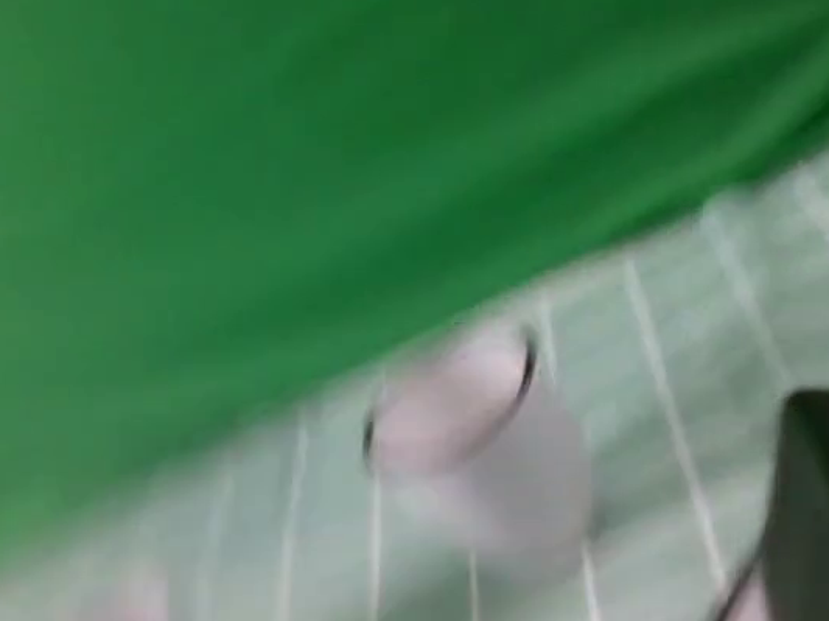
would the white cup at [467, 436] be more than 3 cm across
yes
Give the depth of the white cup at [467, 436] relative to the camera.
About 52.0 cm from the camera.
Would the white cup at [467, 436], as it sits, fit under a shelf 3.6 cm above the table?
no
